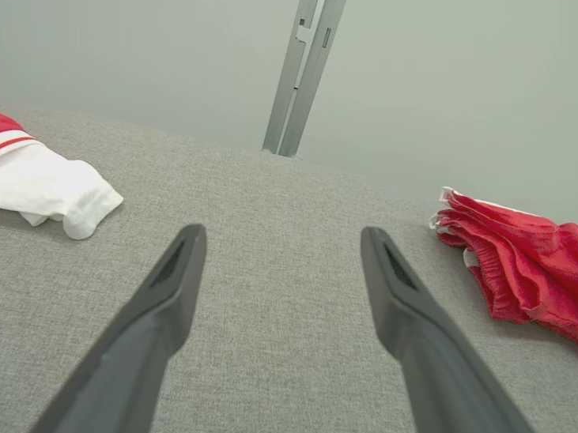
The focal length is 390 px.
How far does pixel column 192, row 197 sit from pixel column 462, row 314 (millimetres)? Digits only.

240

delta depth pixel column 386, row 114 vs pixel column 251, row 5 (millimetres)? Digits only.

141

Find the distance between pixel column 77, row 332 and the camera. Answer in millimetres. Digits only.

205

